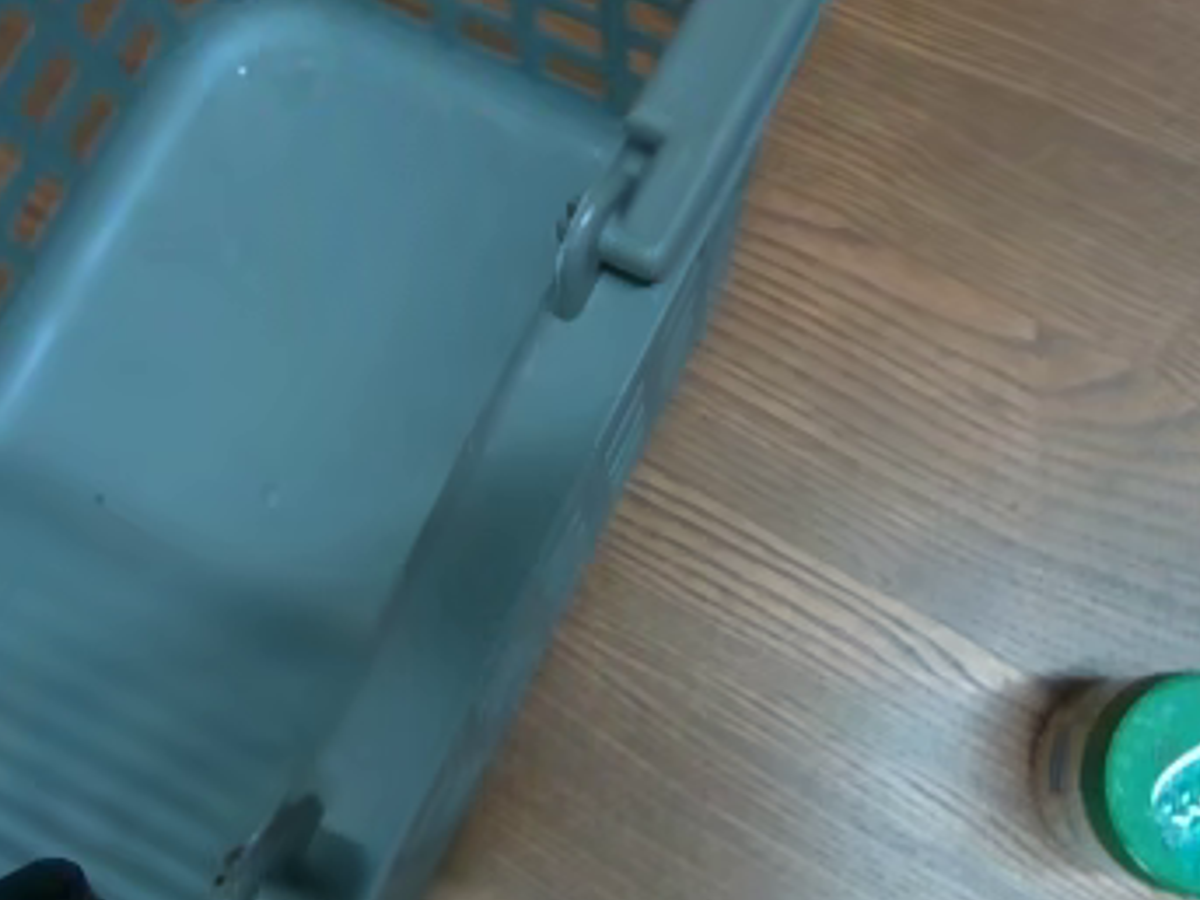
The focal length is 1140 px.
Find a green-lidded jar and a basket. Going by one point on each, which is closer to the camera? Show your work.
Green-lidded jar: pixel (1177, 754), depth ≈ 32.6 cm
Basket: pixel (166, 211), depth ≈ 44.2 cm
Compare the depths: 32.6 < 44.2
Closer: green-lidded jar
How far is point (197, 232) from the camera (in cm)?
44.1
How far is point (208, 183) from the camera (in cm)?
44.4
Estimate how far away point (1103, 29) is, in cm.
46.2
